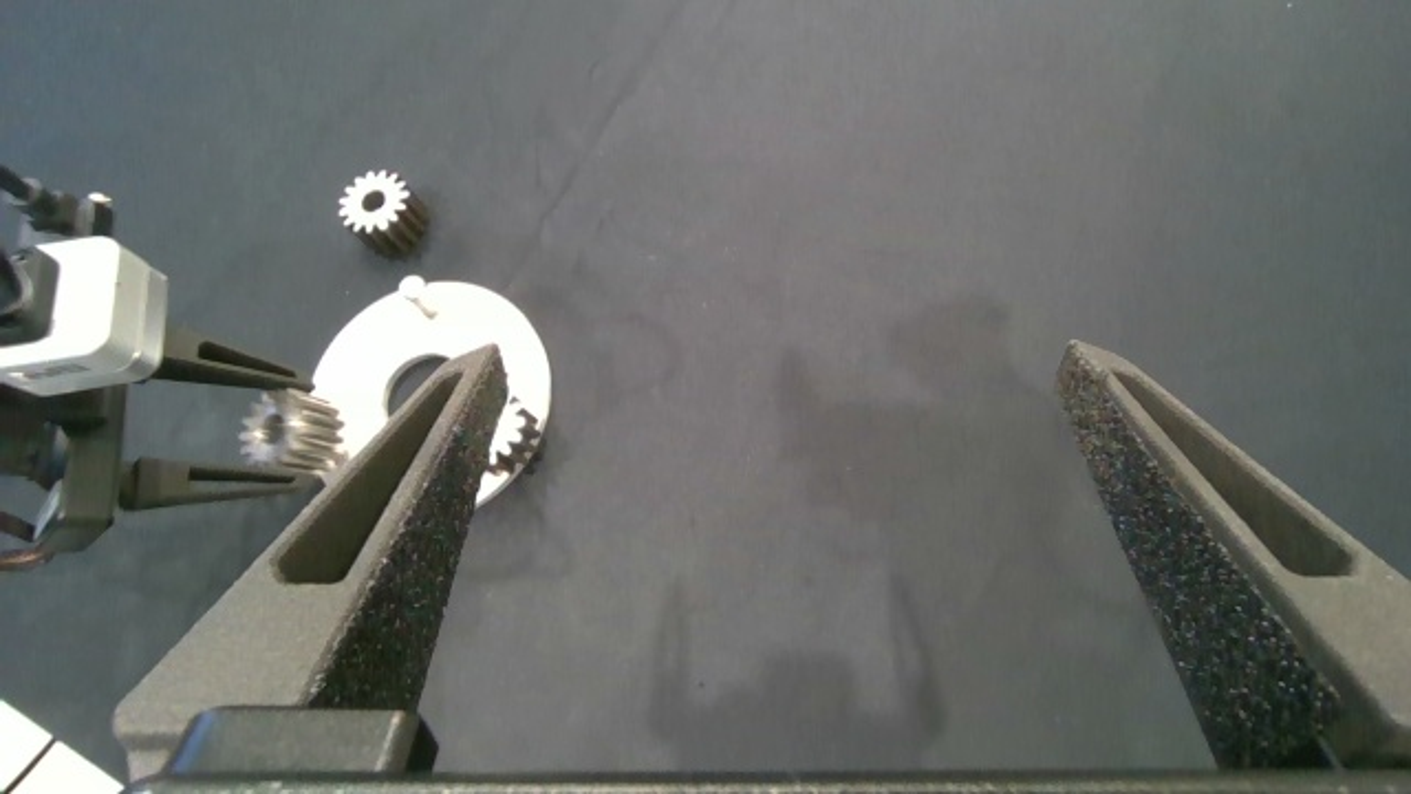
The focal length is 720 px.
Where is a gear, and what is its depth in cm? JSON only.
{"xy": [384, 217], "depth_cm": 41.6}
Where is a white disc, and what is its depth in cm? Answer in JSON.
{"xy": [444, 318], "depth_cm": 40.7}
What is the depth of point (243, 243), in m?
0.452
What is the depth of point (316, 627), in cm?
7.2
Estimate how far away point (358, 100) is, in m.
0.480
